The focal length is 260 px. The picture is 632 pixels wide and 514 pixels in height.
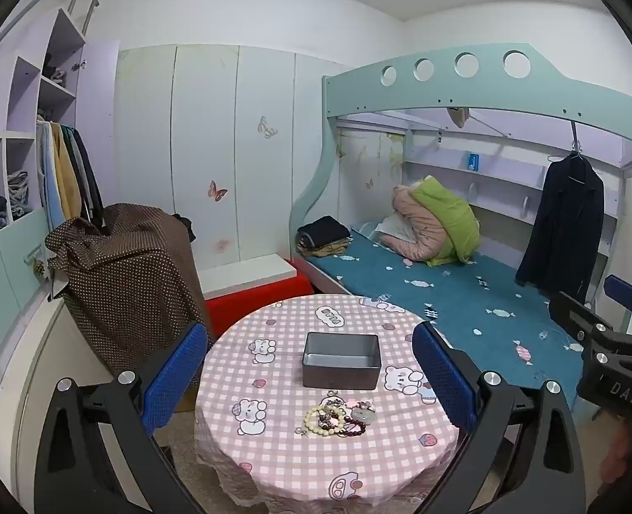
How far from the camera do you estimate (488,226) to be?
5.356ft

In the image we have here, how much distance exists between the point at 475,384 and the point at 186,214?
5.271ft

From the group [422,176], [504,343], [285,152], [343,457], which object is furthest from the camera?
[422,176]

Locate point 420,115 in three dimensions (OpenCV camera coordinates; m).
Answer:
(0.933, -1.246, 1.883)

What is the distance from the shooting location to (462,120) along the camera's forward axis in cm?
92.3

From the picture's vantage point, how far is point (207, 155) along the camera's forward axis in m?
1.34

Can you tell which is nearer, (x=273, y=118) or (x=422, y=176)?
(x=273, y=118)

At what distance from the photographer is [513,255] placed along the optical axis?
1.48 m

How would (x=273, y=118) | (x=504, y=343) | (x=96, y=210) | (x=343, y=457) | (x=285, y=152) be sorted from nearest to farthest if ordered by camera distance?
1. (x=343, y=457)
2. (x=504, y=343)
3. (x=96, y=210)
4. (x=273, y=118)
5. (x=285, y=152)

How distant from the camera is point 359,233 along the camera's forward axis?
2064 millimetres

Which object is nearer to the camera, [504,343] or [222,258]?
[504,343]

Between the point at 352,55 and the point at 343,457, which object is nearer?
the point at 343,457

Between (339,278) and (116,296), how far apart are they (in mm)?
1112

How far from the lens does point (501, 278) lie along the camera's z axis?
1.36 metres

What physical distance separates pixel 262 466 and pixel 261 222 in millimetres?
1530

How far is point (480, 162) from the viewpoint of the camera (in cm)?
155.4

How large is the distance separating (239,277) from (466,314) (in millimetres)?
1275

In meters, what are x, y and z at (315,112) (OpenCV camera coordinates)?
(0.003, -1.009, 1.585)

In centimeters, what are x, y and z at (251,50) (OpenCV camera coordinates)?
(-40.5, -130.6, 119.5)

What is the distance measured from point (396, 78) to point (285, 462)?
148.2 centimetres

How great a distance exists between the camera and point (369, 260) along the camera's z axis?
1628 millimetres

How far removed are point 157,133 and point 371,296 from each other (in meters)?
1.49

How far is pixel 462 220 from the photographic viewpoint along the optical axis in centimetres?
147.6
